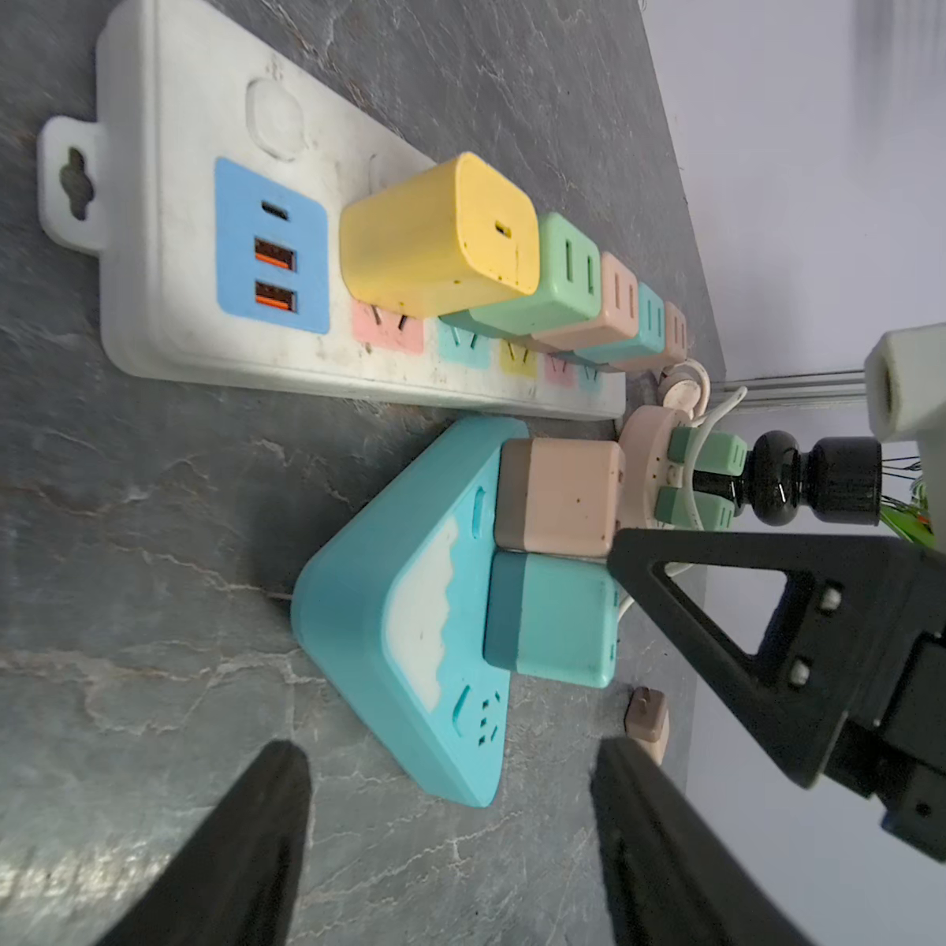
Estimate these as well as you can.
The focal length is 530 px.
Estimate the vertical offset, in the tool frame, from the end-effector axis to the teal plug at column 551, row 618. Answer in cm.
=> Shift 4.3 cm down.
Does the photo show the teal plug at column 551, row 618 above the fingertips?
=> Yes.
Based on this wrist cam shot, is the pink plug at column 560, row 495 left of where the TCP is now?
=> no
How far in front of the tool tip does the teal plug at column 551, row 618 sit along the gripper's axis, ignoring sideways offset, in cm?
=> Close to 8.4 cm.
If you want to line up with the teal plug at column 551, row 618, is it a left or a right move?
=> Right for the teal plug at column 551, row 618.
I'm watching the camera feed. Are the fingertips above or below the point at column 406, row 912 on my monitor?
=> The fingertips appear above the point at column 406, row 912 in the picture.
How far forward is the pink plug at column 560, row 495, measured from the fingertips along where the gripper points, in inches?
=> About 4.2 in, forward only.
